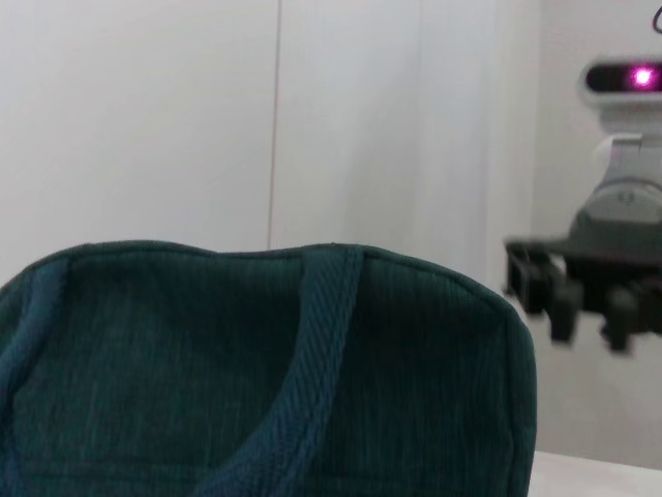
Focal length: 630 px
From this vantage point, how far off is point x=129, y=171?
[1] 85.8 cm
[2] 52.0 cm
[2] 52.0 cm
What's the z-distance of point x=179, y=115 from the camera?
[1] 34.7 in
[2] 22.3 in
[2] 22.3 in
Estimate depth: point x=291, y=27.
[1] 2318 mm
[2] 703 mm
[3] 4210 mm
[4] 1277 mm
[2] 703 mm
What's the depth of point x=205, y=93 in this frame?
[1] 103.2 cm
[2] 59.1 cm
[2] 59.1 cm
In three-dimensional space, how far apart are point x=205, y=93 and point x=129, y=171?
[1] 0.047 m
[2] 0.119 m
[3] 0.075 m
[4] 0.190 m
[2] 0.119 m
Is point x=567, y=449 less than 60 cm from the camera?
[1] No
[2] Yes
[1] No
